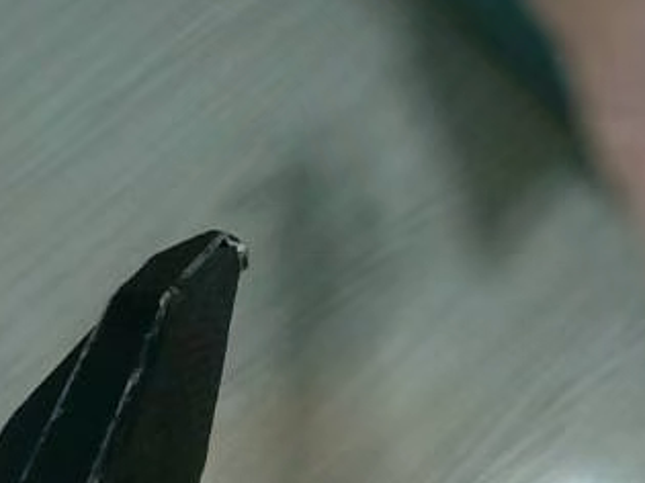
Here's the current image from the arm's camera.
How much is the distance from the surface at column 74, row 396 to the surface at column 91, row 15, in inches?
Approx. 32.1 in.
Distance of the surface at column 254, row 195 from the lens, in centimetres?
Approx. 74.1 cm.
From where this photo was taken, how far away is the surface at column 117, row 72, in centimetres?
Approx. 81.2 cm.
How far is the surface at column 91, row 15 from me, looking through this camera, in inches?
Approx. 32.9 in.
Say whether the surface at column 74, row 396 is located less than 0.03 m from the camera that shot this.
No.
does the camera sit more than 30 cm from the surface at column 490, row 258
Yes.
